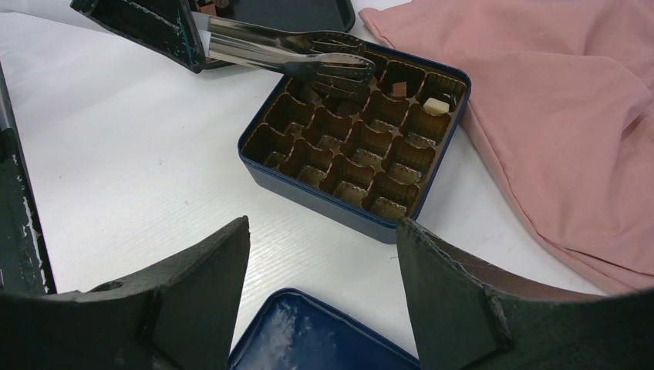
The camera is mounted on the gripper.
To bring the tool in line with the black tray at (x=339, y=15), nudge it right.
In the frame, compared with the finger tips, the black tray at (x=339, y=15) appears higher.
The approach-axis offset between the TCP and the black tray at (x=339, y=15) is 0.393 metres.
